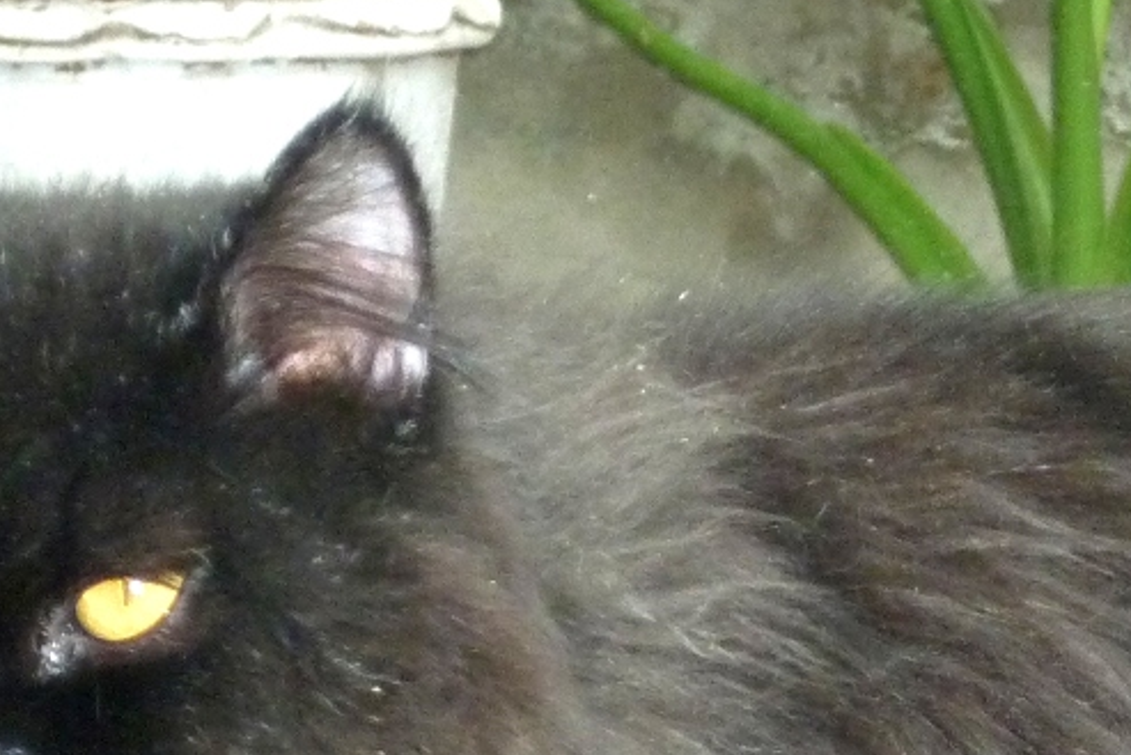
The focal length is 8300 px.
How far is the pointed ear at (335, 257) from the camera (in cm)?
125.0
